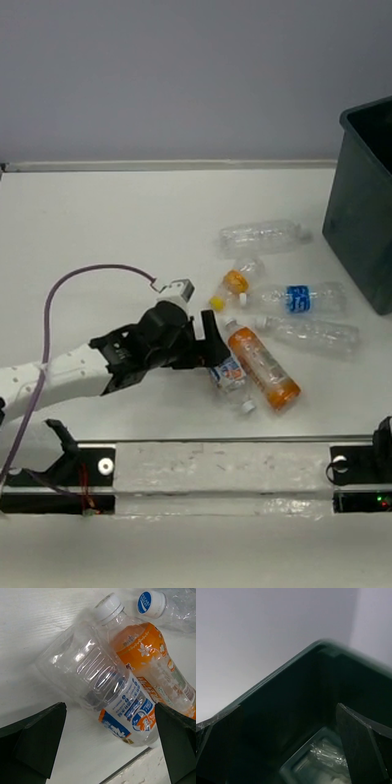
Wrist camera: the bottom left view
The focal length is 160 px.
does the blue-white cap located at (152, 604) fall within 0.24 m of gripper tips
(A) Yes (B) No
A
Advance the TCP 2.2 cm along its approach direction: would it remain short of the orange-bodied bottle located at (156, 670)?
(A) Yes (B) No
A
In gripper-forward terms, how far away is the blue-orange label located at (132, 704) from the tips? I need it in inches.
0.4 in
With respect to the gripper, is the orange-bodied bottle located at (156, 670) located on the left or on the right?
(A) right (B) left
A
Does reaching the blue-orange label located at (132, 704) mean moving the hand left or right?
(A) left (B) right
B
